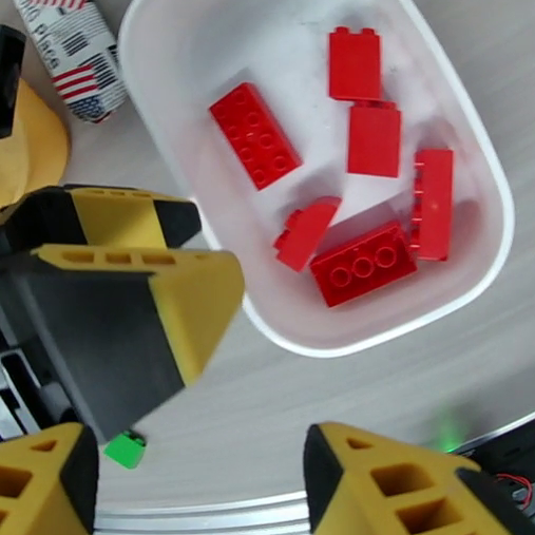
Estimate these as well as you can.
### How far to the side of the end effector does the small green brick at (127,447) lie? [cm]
left by 8.0 cm

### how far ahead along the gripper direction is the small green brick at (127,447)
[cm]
about 18.9 cm

